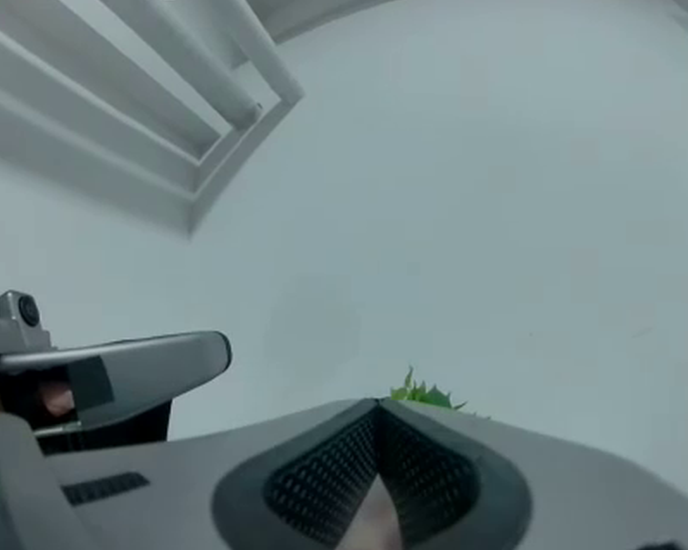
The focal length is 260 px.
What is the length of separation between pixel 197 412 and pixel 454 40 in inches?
60.93

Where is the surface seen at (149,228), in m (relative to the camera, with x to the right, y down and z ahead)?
(-0.687, -0.157, 0.811)

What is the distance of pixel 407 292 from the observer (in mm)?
583

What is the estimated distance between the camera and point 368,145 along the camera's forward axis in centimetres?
70.1

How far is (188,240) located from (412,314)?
33.45 inches

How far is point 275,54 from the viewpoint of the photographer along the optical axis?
0.668 m

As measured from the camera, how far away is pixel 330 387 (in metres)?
0.610

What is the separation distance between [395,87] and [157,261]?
987mm

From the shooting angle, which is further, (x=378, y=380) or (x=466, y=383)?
(x=378, y=380)

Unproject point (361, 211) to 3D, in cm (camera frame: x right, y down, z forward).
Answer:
(4.3, -16.8, 66.8)

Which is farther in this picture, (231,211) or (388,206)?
(231,211)

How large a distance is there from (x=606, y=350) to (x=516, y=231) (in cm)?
34.2

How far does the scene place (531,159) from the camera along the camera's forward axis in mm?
521

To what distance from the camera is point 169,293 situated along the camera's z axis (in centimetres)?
84.1

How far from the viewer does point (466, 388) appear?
0.494 meters

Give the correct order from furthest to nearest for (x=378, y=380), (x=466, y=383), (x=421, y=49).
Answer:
(x=421, y=49) > (x=378, y=380) > (x=466, y=383)

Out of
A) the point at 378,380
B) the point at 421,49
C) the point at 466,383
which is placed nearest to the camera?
the point at 466,383

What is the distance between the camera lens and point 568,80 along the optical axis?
50.4cm

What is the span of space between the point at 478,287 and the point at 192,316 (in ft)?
2.879

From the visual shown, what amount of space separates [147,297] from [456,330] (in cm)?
93.6

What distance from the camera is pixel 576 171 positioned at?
0.470 metres

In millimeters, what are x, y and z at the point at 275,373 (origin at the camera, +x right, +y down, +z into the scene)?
(-188, 263, 674)
